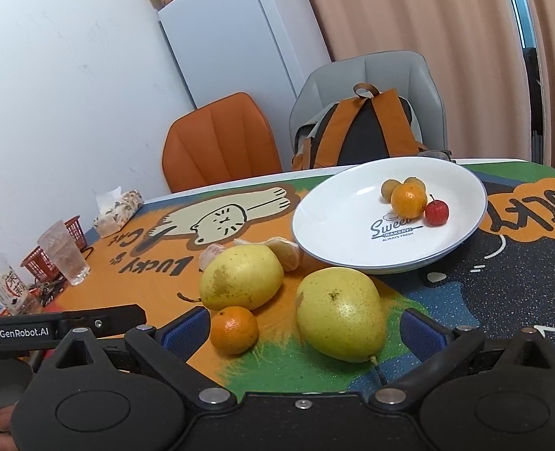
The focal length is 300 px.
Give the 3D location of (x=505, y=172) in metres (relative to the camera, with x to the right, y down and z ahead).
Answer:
(0.302, -0.076, 0.312)

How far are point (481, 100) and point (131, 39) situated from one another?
5.194ft

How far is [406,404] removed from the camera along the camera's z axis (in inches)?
1.97

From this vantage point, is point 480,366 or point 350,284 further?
point 350,284

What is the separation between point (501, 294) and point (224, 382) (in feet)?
0.793

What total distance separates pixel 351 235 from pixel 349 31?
1.314m

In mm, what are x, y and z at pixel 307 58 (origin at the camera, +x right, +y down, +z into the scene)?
(104, -667, 1059)

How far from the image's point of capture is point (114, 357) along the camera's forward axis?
7.7 centimetres

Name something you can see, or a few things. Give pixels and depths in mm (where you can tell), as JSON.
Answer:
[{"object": "backpack", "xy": [367, 129], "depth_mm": 678}, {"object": "white plate", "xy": [335, 229], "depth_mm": 330}, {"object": "mandarin", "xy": [233, 330], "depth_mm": 236}, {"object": "orange chair", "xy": [219, 141], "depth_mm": 1173}, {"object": "glass", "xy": [64, 254]}, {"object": "red cherry-like fruit", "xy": [436, 212], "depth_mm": 272}]

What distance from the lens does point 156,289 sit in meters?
0.392

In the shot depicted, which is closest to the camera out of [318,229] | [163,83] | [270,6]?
[318,229]

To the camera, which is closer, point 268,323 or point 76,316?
point 76,316

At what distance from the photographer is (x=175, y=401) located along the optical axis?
0.052 meters

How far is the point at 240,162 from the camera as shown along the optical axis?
1.172m

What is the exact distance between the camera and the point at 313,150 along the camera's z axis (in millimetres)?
755

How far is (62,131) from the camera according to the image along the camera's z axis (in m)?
0.794

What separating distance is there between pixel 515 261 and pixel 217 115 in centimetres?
115.7

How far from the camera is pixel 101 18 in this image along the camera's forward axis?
83.8 cm
